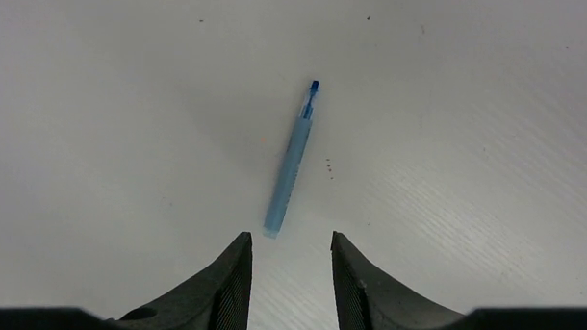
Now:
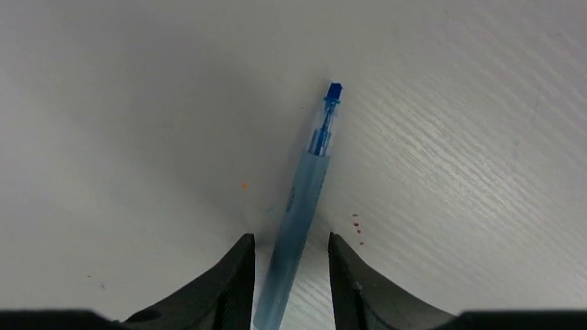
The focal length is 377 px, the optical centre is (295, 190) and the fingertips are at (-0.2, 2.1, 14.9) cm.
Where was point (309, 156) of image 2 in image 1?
[299, 119]
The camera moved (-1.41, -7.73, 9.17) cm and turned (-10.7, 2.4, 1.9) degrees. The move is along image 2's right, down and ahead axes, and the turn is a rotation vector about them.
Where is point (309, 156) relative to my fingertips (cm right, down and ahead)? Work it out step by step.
Same point in image 1: (299, 119)
Lens distortion: small
Corrected for the turn = (299, 119) rotated by (10.7, -2.4, -1.9) degrees = (279, 43)
Disparity in y = 43 - 156 = -113 px
Pixels from centre = 43 - 190 = -147 px
Depth = (focal length × move down - pixels from centre × move ahead) / disparity = (377 × (-7.73) - (-147) × 9.17) / (-113) = (-2914.21 - (-1347.99)) / (-113) = -1566.22 / (-113) = 13.9 cm
Right of the camera = (x - centre x) × depth / focal length = (309 - 295) × 13.9 / 377 = 0.5 cm
Down from the camera = (y - centre y) × depth / focal length = (156 - 190) × 13.9 / 377 = -1.3 cm
Offset = (right, down, depth) - fingertips = (0.5, -1.3, 13.9) - (-0.2, 2.1, 14.9) = (0.7, -3.4, -1.0) cm
If I closed now, would that point be between the fingertips? no
